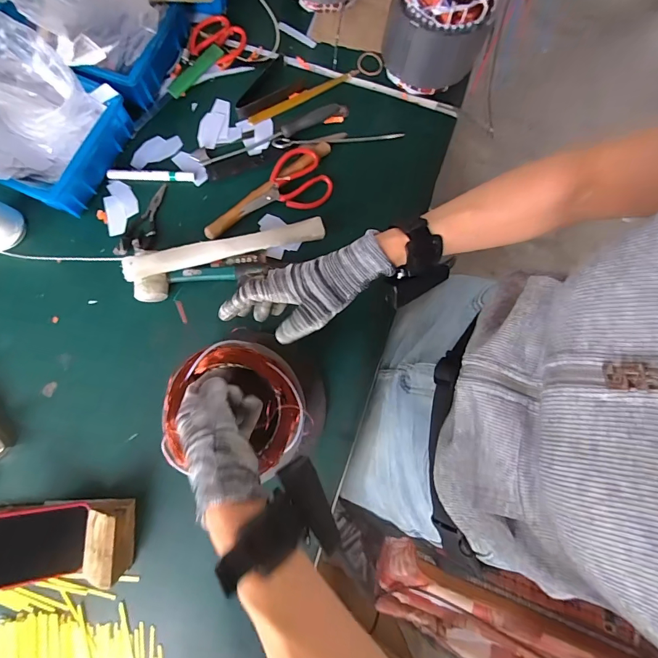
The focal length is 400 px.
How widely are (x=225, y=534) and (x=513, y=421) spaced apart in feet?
0.730

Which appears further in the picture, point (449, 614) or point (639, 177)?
point (449, 614)

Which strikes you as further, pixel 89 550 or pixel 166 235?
pixel 166 235

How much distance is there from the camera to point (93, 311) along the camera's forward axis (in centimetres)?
58.4

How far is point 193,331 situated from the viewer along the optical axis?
0.584 metres

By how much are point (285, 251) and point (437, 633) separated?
0.703 metres

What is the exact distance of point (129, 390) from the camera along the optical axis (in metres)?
0.573

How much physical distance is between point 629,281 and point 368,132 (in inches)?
20.98

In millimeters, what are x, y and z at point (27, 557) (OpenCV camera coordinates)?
(-364, 273, 477)

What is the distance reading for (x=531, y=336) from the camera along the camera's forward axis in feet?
1.110

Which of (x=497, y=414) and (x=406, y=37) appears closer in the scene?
(x=497, y=414)

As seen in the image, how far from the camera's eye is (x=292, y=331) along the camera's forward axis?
39.7 centimetres

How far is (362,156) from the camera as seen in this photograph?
2.105 feet

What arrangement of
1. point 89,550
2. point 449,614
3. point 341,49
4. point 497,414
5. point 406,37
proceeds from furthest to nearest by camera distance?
point 449,614
point 341,49
point 406,37
point 89,550
point 497,414

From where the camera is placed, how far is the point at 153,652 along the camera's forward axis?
20.89 inches

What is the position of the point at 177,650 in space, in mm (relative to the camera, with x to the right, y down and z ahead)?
(-194, 402, 531)

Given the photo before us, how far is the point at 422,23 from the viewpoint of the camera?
0.546 m

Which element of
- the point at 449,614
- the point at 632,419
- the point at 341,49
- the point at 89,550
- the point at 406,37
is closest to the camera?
the point at 632,419

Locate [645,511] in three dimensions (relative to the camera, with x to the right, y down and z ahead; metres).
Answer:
(0.138, 0.079, 0.199)

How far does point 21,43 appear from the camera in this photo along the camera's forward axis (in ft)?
1.623

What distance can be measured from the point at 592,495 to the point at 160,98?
762 mm

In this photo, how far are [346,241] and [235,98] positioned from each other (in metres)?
0.322

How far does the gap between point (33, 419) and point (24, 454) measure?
48 millimetres
